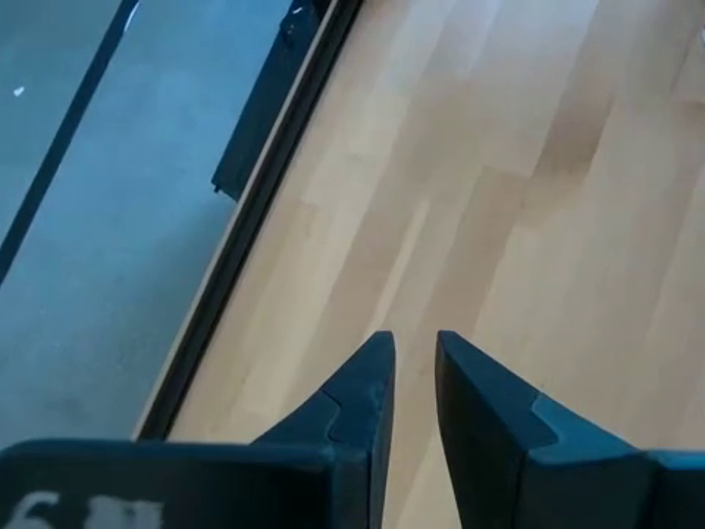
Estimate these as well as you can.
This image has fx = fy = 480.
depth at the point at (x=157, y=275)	142.8 cm.
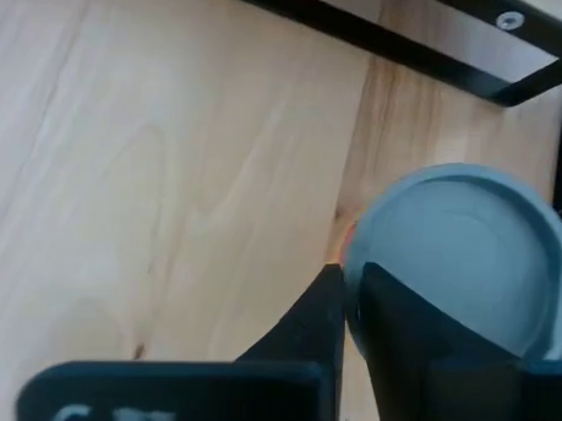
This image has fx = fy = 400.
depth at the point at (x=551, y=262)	11.0 cm.
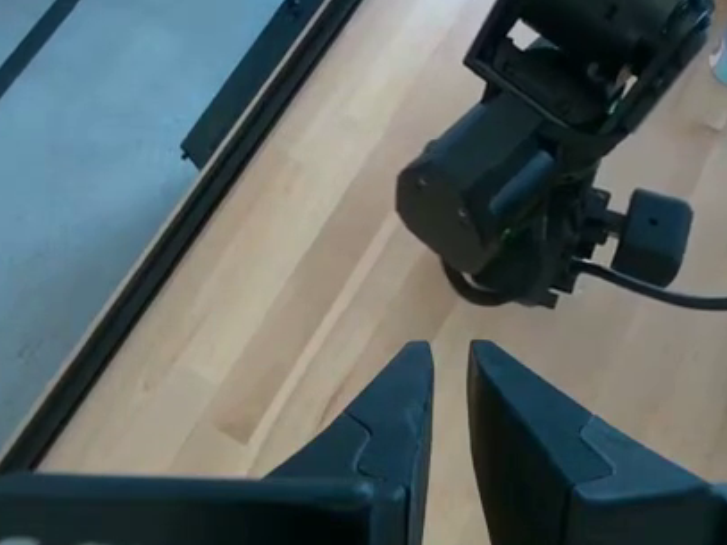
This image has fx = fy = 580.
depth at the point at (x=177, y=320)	52.7 cm.
